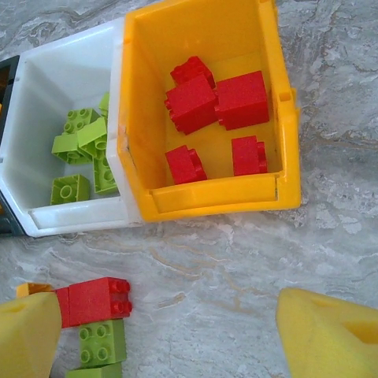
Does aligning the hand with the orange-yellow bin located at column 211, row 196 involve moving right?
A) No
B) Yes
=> B)
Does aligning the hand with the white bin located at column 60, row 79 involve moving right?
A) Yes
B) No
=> B)
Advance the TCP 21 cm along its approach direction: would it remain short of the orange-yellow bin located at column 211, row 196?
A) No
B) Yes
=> A)
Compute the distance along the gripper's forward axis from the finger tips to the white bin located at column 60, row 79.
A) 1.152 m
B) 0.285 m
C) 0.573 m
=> B)
